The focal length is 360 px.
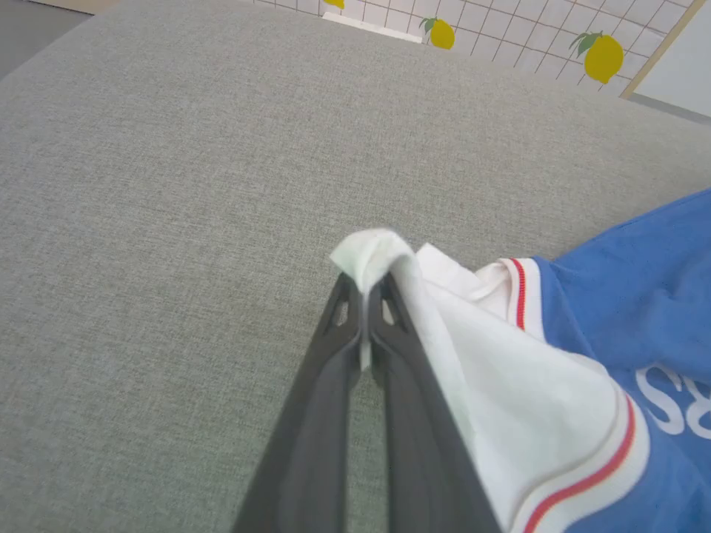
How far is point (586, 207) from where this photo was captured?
0.228m

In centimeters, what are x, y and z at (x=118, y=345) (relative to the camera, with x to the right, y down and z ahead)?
(-10.1, 3.4, 15.2)

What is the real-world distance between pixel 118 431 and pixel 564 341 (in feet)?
0.620

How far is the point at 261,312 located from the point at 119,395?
6.5 cm

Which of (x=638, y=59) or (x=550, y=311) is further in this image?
(x=638, y=59)

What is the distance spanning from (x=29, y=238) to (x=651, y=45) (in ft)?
3.297

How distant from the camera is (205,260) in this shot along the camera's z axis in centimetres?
17.6

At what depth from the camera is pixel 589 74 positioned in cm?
75.3

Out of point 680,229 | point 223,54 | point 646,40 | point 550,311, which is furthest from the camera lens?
point 646,40

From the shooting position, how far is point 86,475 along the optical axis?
13.1 cm

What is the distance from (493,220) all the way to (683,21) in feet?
2.685

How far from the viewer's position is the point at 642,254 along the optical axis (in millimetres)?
193

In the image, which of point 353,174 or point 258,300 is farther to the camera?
point 353,174

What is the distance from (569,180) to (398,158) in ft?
0.385

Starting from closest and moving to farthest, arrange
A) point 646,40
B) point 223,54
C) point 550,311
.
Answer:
1. point 550,311
2. point 223,54
3. point 646,40

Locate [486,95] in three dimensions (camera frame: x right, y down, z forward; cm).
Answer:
(10.6, -14.0, 28.8)

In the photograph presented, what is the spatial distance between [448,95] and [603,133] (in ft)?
0.427

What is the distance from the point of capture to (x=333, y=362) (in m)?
0.077

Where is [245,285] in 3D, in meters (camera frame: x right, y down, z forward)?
(-0.053, 0.009, 0.172)

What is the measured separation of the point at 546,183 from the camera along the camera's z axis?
0.768 ft

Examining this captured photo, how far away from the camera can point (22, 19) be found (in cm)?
84.4

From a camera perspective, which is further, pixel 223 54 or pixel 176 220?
pixel 223 54

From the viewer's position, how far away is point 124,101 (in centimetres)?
23.1
